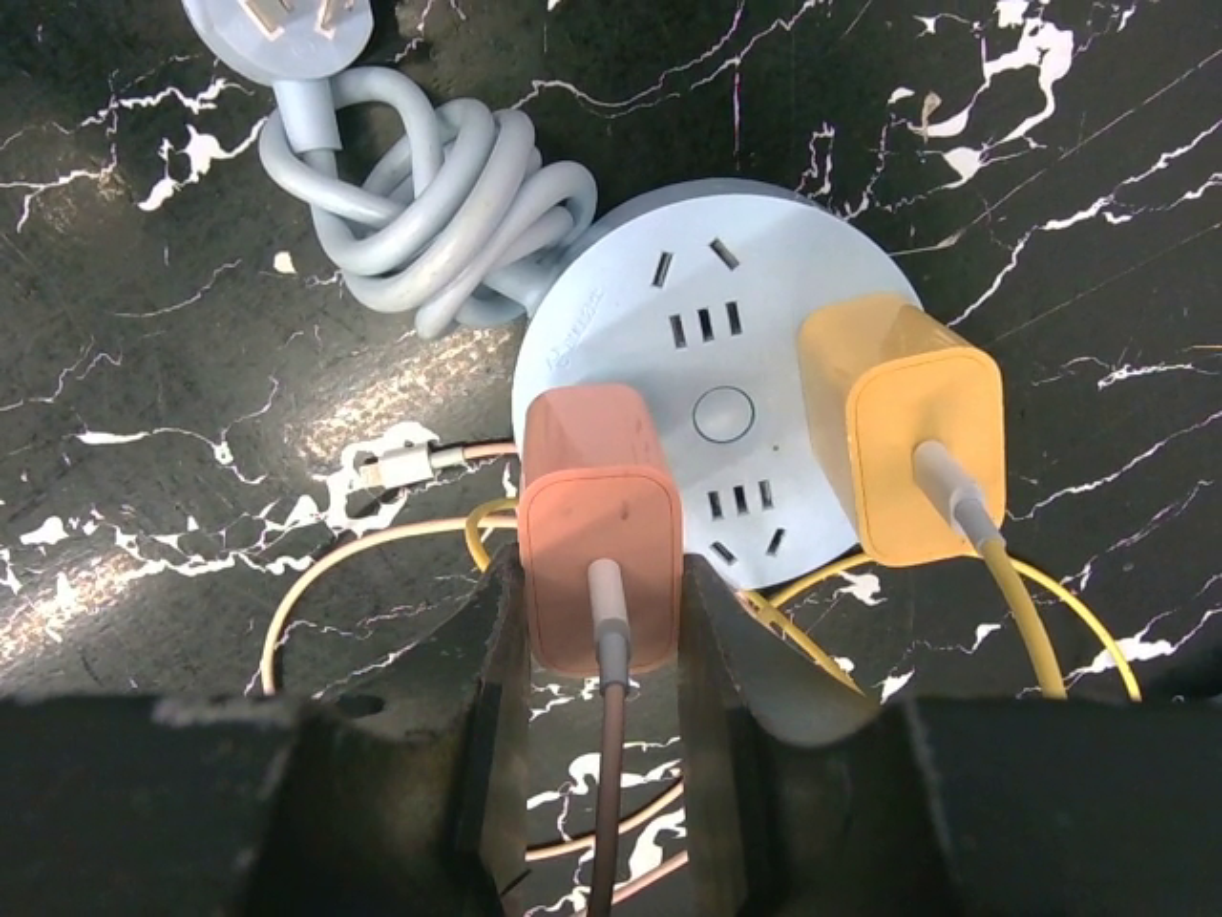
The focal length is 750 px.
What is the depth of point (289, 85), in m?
0.155
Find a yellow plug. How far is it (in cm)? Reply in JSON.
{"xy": [892, 381], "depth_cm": 12.9}
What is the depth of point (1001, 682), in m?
0.253
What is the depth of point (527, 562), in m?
0.125
